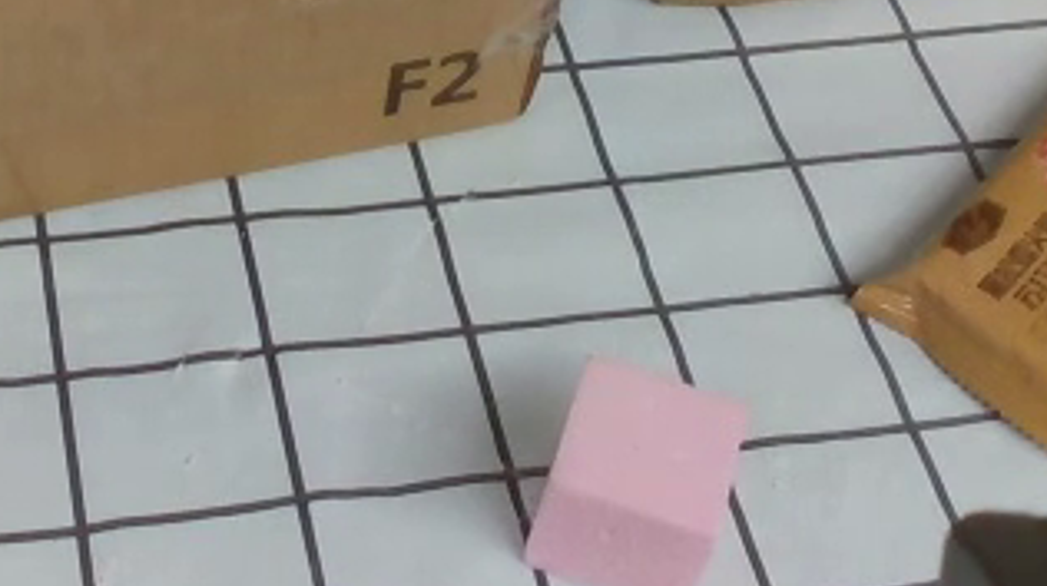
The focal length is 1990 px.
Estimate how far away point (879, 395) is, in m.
0.462
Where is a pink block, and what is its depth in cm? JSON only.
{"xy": [641, 481], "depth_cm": 40.1}
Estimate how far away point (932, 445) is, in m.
0.454
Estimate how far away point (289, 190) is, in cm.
48.8
